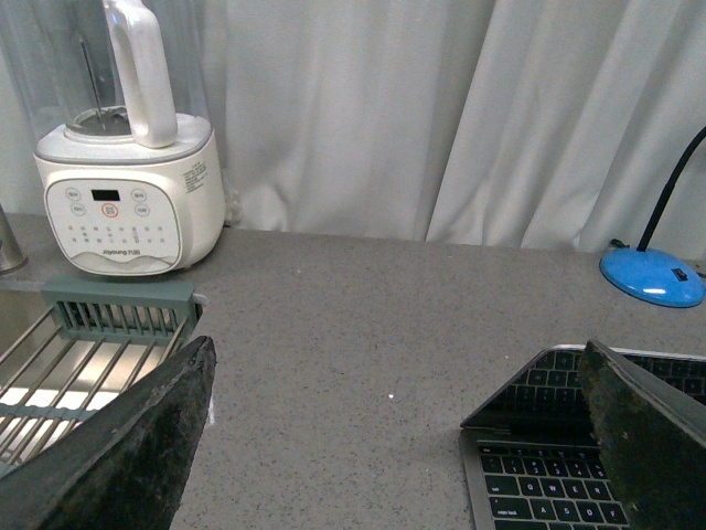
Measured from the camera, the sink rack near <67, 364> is 22.1 inches away.
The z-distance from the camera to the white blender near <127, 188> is 19.7 inches.
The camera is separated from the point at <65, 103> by 20.9 inches.
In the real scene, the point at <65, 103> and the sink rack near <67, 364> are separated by 12.9 inches, point to point.
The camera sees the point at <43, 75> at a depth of 19.7 inches.
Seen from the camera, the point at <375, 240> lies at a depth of 28.0 inches.
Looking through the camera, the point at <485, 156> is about 25.3 inches away.
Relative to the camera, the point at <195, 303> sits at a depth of 22.7 inches.
